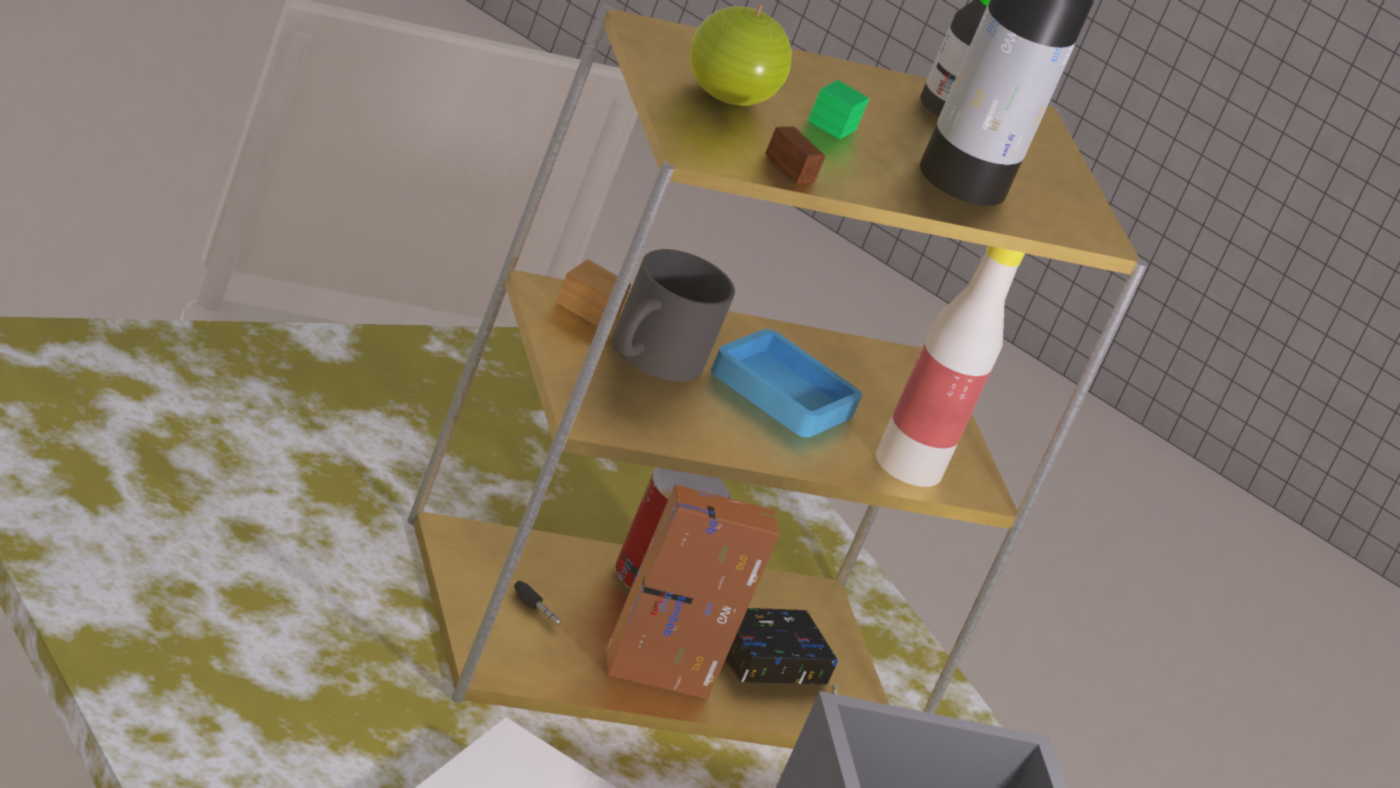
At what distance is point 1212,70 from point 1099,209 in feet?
8.348

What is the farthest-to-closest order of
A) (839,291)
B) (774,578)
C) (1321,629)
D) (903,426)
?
(839,291) > (1321,629) > (774,578) > (903,426)

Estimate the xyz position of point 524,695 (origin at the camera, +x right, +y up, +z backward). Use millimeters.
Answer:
(-148, -254, -3254)

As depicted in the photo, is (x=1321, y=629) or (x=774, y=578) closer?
(x=774, y=578)

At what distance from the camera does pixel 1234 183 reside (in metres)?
5.706

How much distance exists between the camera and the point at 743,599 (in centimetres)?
328.8

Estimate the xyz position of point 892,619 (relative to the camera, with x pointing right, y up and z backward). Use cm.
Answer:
(17.9, -20.9, -358.2)

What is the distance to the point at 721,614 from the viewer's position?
3295 mm

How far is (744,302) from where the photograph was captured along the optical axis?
5788 mm

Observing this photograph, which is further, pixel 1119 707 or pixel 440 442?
pixel 1119 707

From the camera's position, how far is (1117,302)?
3.145 metres

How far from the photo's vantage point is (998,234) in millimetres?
3082

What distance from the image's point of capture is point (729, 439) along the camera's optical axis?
319.6 centimetres

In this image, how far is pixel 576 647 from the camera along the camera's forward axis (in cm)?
334.1

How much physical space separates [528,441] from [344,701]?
506 millimetres

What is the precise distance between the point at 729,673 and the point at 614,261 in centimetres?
241.1

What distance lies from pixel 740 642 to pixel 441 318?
2.112 meters
